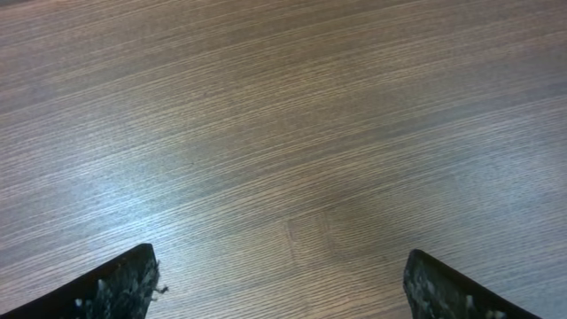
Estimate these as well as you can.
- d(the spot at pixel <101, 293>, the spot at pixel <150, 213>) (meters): 0.217
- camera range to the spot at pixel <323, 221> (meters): 0.271
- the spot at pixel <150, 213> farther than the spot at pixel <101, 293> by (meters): 0.200
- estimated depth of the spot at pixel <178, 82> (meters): 0.285
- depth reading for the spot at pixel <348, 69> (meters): 0.291
